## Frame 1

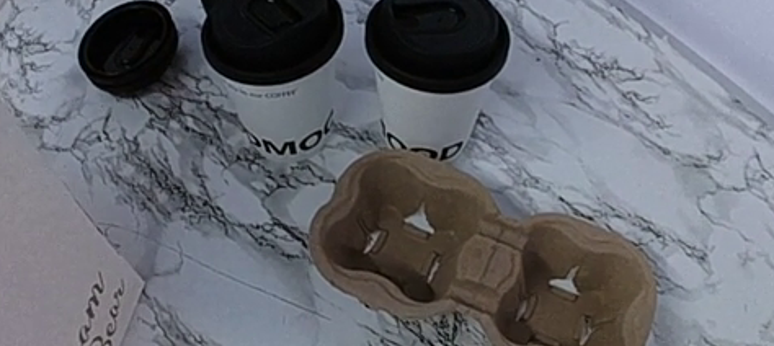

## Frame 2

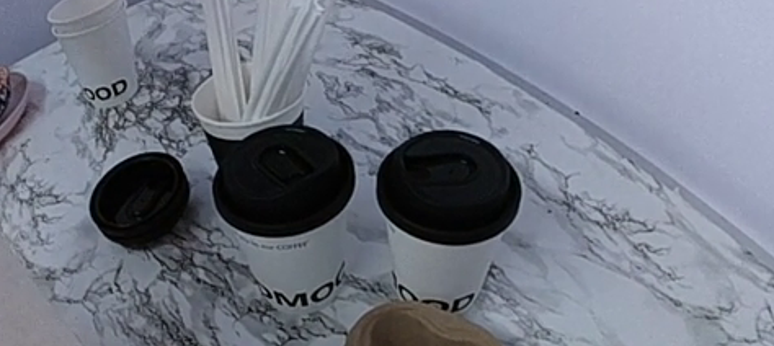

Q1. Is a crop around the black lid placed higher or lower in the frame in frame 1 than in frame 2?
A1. higher

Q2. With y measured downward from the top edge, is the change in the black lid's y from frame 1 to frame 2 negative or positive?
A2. positive

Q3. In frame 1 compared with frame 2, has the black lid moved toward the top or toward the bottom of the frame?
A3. toward the top

